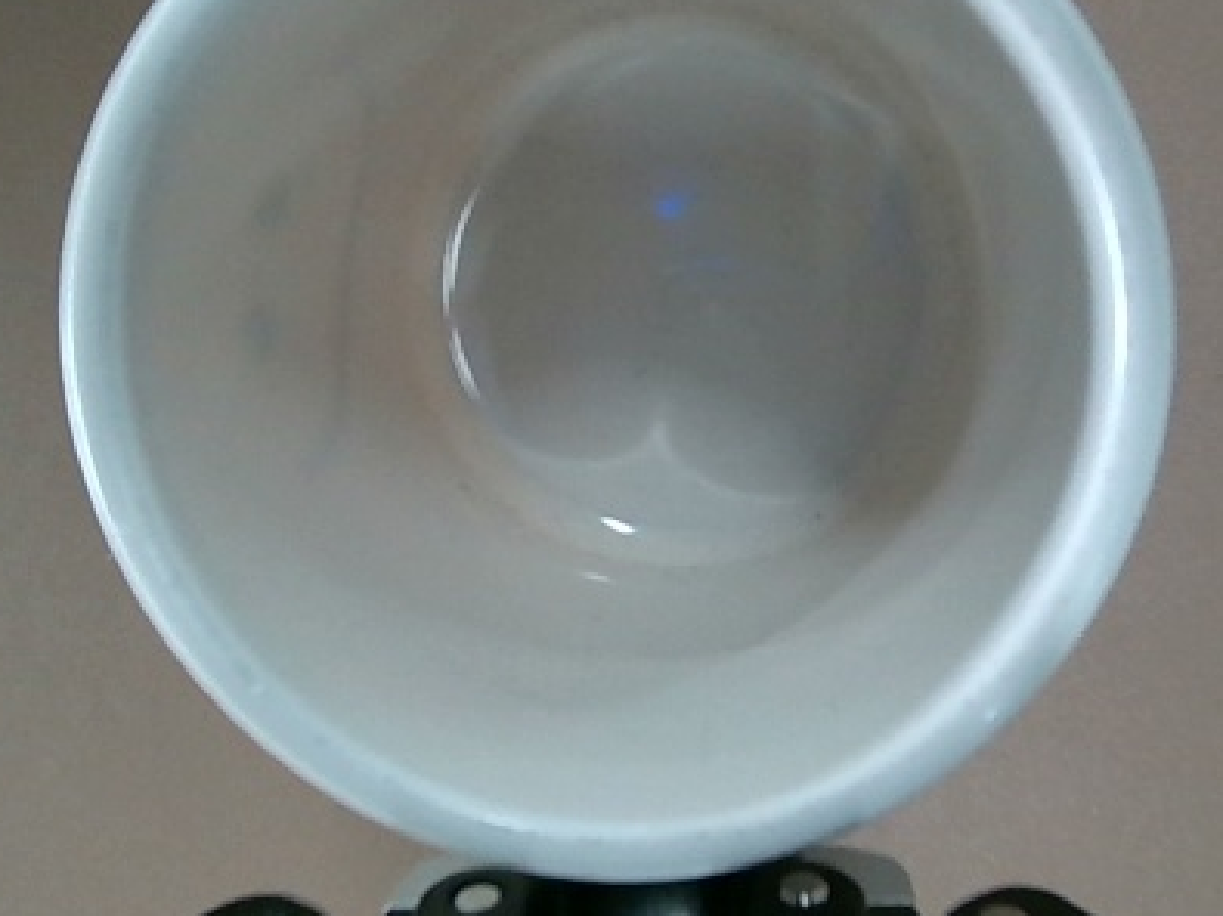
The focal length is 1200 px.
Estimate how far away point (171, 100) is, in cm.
10.7
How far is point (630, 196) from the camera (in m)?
0.186
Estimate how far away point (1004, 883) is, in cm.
20.4
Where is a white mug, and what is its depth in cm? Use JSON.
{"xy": [617, 298], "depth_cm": 18.8}
